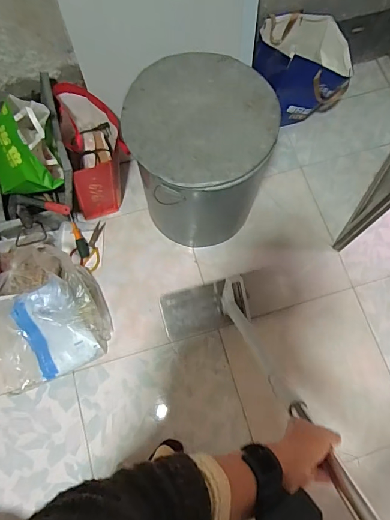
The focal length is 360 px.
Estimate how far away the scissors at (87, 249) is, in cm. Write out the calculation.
Edges: (98, 221), (96, 269)
Physical size across the line of sight ≈ 17.2 cm
Apparent size = √((98 - 96)² + (269 - 221)²) = 48 px
Distance from the camera = focal length × physical size / apparent size = 360 × 17.2 / 48 = 129.0 cm
